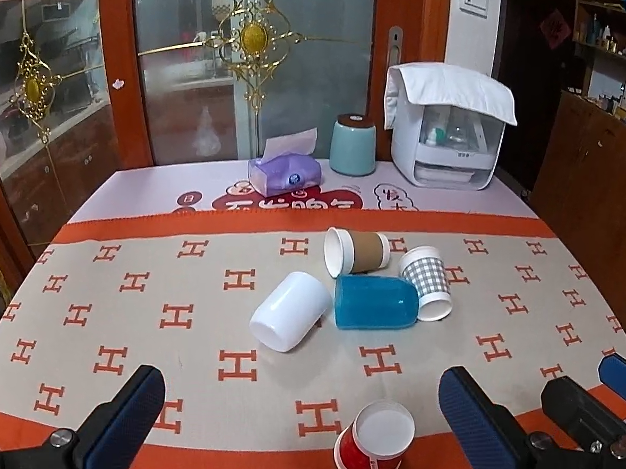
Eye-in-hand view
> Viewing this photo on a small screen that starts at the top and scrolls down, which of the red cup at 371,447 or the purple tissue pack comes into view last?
The red cup.
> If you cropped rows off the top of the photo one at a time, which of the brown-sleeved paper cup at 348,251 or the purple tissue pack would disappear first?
The purple tissue pack.
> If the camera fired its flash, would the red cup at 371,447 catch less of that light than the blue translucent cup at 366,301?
No.
